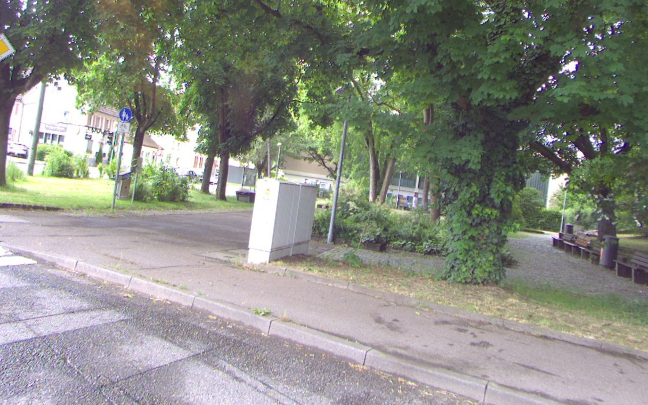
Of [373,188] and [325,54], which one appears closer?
[325,54]

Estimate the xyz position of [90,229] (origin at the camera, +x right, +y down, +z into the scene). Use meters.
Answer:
(-4.72, 0.53, 10.48)

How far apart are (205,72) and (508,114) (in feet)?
50.9

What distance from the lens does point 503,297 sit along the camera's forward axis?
26.5 feet

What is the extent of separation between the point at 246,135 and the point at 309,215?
1718cm

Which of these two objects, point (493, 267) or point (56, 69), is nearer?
point (493, 267)

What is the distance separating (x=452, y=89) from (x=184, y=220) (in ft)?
33.5

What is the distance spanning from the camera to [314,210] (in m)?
10.4

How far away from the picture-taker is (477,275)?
8.60 m

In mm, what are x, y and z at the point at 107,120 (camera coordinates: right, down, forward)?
(-26114, -9545, 62042)

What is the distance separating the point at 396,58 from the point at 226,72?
15.6m

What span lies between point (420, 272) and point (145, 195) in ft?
39.5

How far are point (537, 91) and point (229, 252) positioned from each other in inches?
235

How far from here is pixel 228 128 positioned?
27.0m

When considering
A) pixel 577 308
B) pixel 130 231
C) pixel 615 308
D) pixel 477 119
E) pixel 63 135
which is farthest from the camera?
pixel 63 135

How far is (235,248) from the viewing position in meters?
10.9

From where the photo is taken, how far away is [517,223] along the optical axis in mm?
8433

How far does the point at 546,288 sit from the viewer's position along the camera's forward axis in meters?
10.6

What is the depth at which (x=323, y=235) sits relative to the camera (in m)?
14.7

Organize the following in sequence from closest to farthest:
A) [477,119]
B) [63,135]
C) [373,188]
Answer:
[477,119]
[373,188]
[63,135]

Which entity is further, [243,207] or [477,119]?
[243,207]

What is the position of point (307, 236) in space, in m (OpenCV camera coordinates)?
(-0.33, 0.62, 10.20)

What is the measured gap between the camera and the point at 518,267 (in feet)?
48.9
